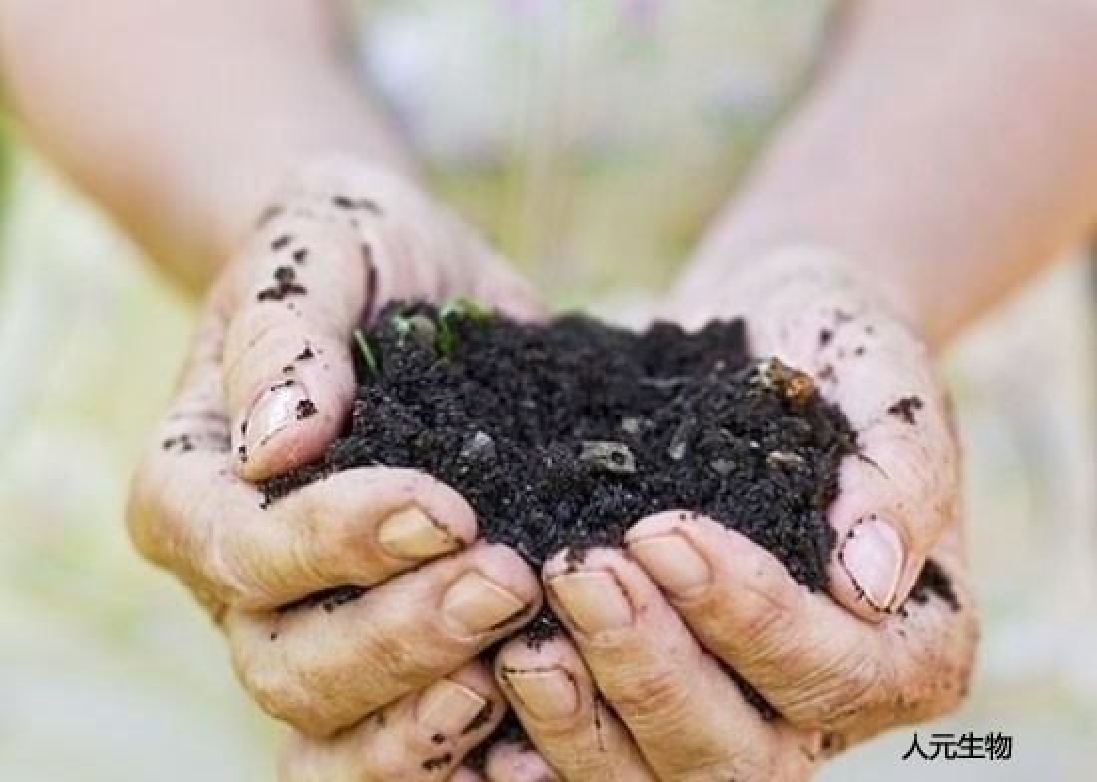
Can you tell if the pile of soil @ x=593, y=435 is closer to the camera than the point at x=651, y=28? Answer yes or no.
Yes.
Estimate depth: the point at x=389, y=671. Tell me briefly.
524 millimeters, roughly.
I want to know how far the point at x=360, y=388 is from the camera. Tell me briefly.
Around 551 millimeters.
